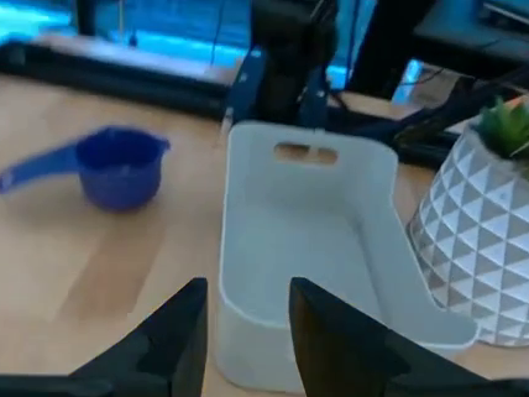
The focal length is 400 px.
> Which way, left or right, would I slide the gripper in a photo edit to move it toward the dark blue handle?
left
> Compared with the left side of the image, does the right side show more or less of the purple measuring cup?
less
